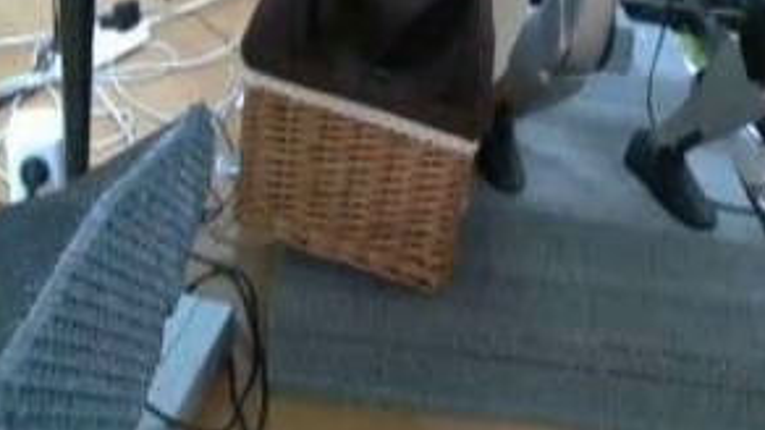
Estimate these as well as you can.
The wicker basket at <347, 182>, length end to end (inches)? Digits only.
11.3
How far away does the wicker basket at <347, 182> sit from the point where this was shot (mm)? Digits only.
1100
